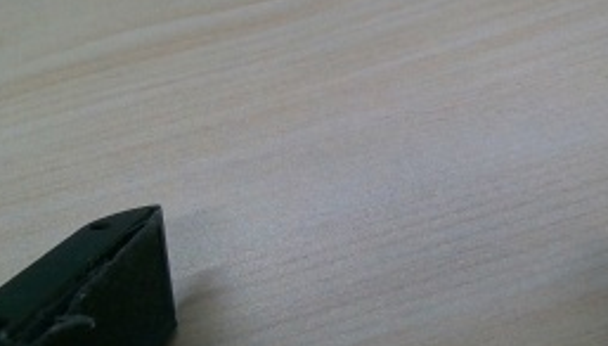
Do you think pixel x=462, y=273 or pixel x=332, y=129 is closer to the camera? Return JSON.
Answer:
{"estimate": "pixel x=462, y=273"}
Camera-to-pixel x=450, y=17 range? Answer in metres. Return JSON.
Answer:
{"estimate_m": 0.130}
camera to pixel x=325, y=117 distance pls
Answer in metres. Return JSON.
Answer:
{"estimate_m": 0.121}
